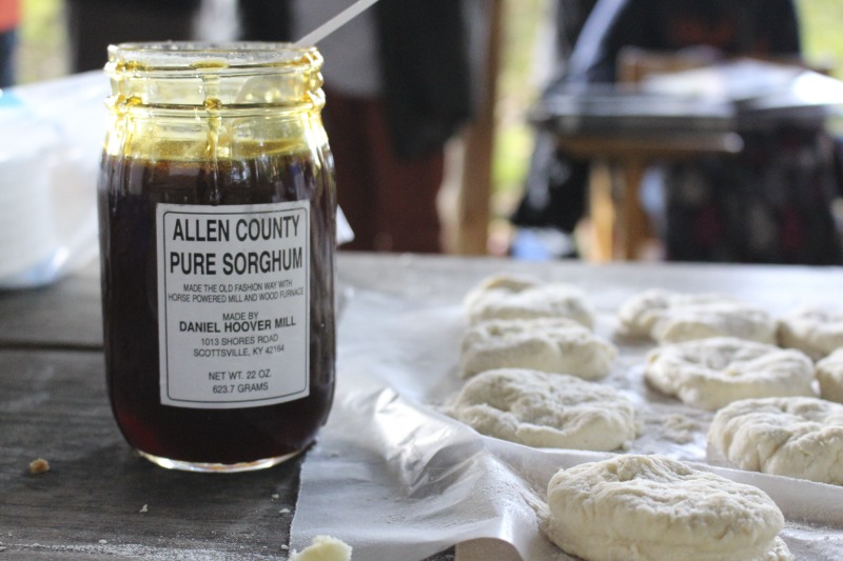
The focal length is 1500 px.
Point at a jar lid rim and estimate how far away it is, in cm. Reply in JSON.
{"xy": [208, 54], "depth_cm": 48.9}
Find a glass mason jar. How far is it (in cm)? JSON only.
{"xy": [218, 254], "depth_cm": 47.4}
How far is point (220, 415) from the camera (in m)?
0.484
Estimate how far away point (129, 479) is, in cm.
49.6
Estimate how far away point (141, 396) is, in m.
0.491
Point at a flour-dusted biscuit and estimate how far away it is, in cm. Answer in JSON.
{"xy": [545, 411], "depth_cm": 53.2}
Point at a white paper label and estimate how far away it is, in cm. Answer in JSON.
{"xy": [234, 304], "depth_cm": 47.8}
